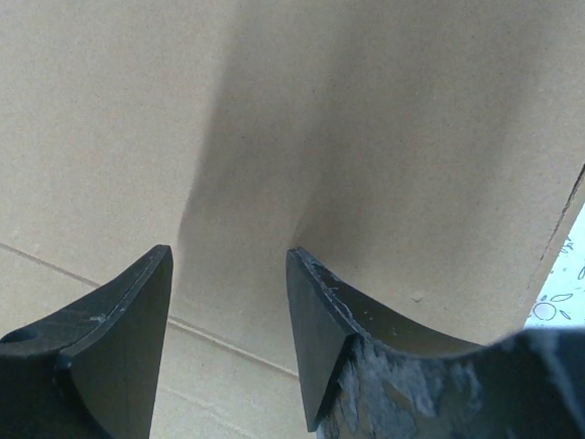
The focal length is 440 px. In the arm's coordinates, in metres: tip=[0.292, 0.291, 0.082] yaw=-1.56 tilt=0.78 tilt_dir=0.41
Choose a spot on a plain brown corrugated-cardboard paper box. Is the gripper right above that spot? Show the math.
Plain brown corrugated-cardboard paper box: at (234, 108)
Where the gripper would land: (243, 244)
Gap right in the picture ≈ -0.003 m
Gap up in the picture ≈ 0.050 m
Picture right, in the arm's axes = (cos(yaw), sin(yaw)) = (cos(-1.56), sin(-1.56)) = (0.011, -1.000)
Picture up, in the arm's axes = (-sin(yaw), cos(yaw)) = (1.000, 0.011)
Move = gap right × picture right + gap up × picture up = -0.003 × (0.011, -1.000) + 0.050 × (1.000, 0.011) = (0.050, 0.004) m
Goal = tip + move = (0.292, 0.291) + (0.050, 0.004) = (0.342, 0.295) m
Length of the move = √(0.050² + 0.004²) = 0.050 m
Lined up (within 0.02 m)? 0.050 ≥ 0.02, so no
